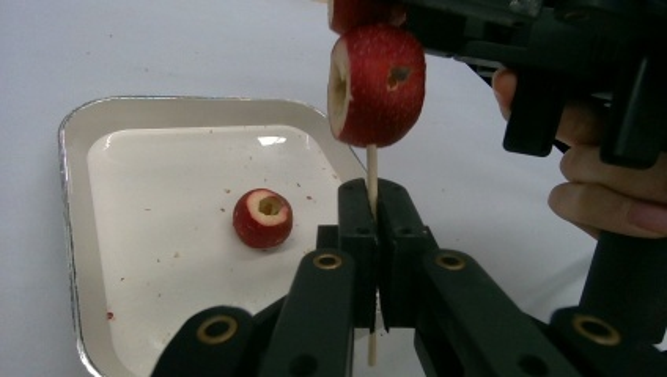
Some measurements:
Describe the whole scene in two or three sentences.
A black gripper is in the foreground, above a pale surface where a white tray with a shiny rim holds a round red fruit-like piece and scattered crumbs. More red pieces are on a thin wooden stick at the top of the view. A person's hand is visible at the right, by another black device.

Report the point-to-point distance between the spot at <239, 76> and the white tray at <195, 109>. Roughly is fine. Reply in plain English.
I get 75 mm.

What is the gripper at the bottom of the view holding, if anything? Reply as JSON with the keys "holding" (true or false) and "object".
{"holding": true, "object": "thin wooden stick"}

Between the spot at <27, 172> and the spot at <254, 258>, how far is it? Roughly is fine. Reply in plain English.
My estimate is 109 mm.

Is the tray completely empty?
No, it isn't.

